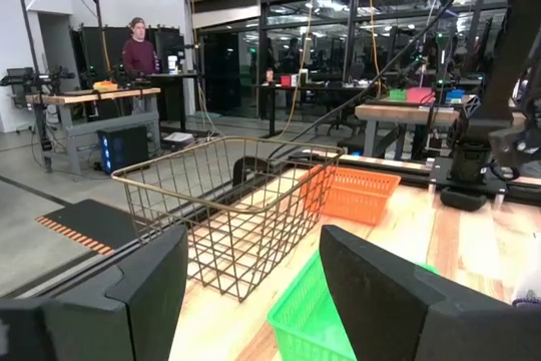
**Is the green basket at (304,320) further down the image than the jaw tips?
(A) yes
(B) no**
(A)

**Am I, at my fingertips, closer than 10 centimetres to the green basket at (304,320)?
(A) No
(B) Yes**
(A)

